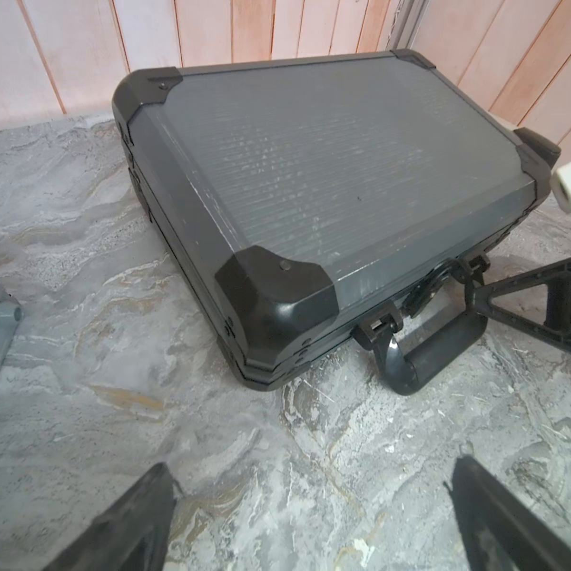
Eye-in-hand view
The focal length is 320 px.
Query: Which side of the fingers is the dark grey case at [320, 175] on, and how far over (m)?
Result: 0.004 to the right
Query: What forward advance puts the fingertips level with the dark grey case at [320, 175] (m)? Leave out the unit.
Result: 0.152
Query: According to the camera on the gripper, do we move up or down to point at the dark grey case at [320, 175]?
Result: up
